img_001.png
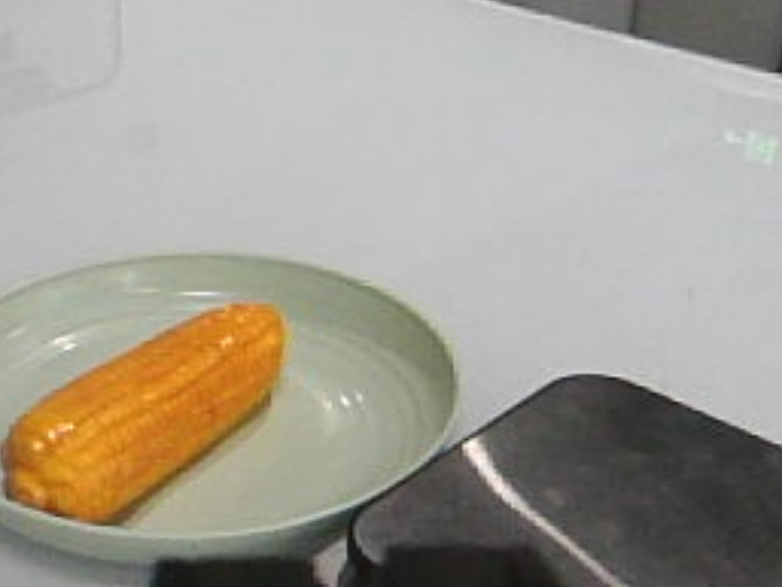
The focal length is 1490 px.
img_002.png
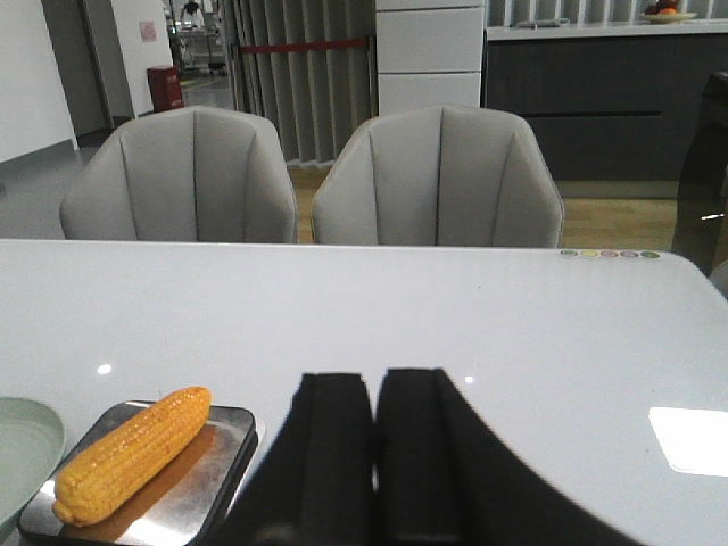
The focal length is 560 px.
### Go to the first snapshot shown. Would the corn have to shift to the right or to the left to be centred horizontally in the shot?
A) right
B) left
A) right

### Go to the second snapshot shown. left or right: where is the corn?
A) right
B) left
B) left

